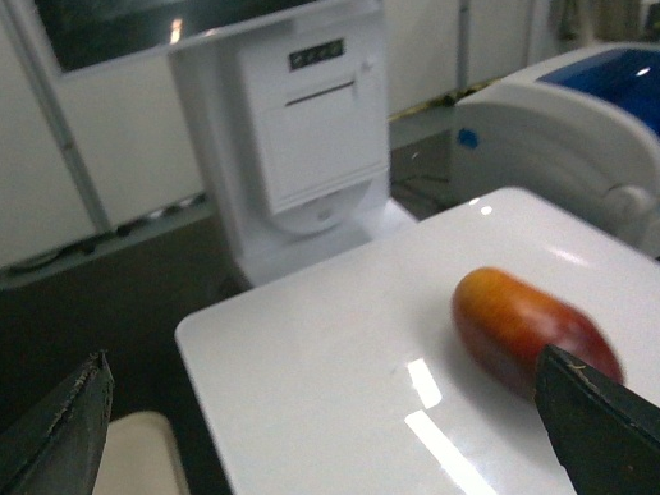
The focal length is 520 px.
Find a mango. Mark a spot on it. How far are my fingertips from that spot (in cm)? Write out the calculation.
Where the fingertips would meet: at (318, 378), depth ≈ 10.0 cm
Mango: at (523, 325), depth ≈ 30.0 cm
Ahead = object depth - fingertip depth = 30.0 - 10.0 = 20.0 cm
Right of the fingertips ≈ 13.7 cm
Down from the fingertips ≈ 1.5 cm
Distance = sqrt(ahead^2 + right^2 + down^2) = sqrt(20.0^2 + 13.7^2 + 1.5^2) = 24.3 cm
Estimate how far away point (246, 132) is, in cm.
42.2
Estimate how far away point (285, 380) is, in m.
0.37
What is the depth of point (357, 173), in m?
0.47
